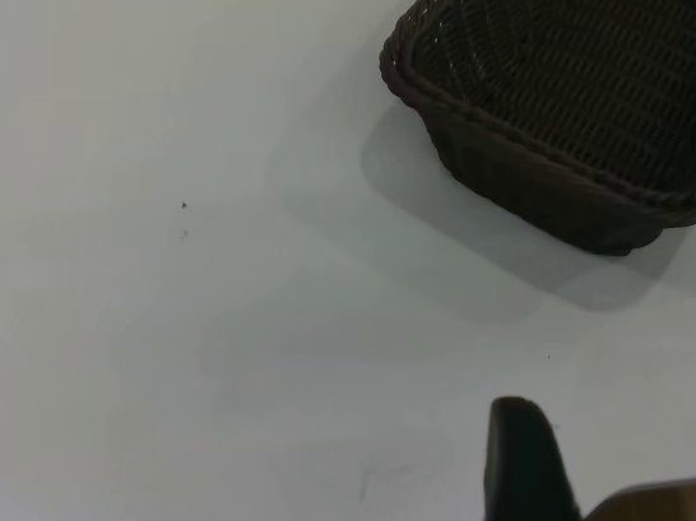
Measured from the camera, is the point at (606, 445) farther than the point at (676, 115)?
No
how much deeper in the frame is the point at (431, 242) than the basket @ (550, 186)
98 millimetres
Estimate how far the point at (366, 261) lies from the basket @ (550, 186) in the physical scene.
136 millimetres
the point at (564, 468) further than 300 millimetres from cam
Yes
